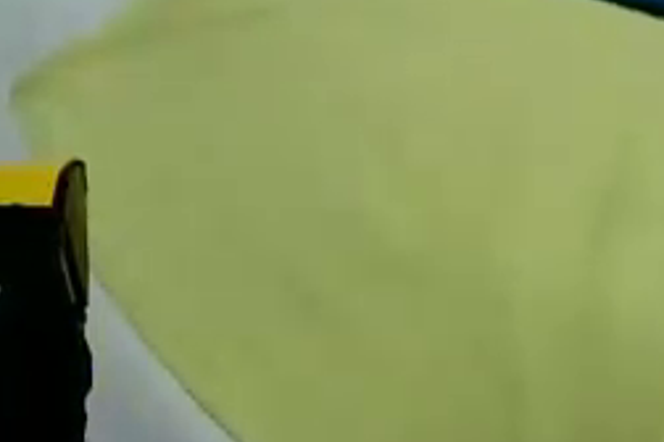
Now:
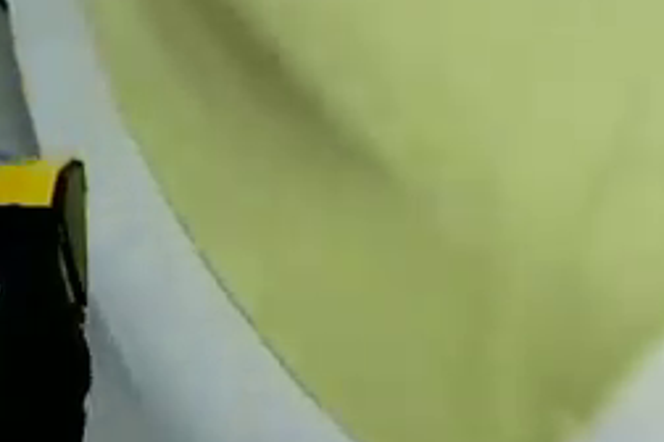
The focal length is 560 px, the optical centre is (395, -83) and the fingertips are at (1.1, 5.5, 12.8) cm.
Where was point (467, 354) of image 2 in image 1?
[498, 437]
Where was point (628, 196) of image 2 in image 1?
[627, 248]
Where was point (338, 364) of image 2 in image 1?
out of view
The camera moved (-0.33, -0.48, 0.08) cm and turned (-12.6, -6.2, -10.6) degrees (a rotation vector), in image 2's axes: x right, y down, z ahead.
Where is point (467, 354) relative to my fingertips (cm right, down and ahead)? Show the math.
Match in image 1: (498, 437)
Lens distortion: too large to triangulate
Depth by eye ≈ 13.2 cm
Right of the camera ≈ 2.2 cm
Down from the camera ≈ 13.4 cm
Offset = (right, down, depth) - fingertips = (2.2, 13.4, 13.2) - (1.1, 5.5, 12.8) = (1.1, 7.9, 0.4) cm
Between the fingers? no
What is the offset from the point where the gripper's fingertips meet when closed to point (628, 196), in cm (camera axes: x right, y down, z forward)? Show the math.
Match in image 1: (627, 248)
Lens distortion: too large to triangulate
Depth by eye ≈ 16.1 cm
Right of the camera ≈ 7.9 cm
Down from the camera ≈ 9.5 cm
Offset = (right, down, depth) - fingertips = (7.9, 9.5, 16.1) - (1.1, 5.5, 12.8) = (6.8, 4.0, 3.3) cm
Between the fingers? no
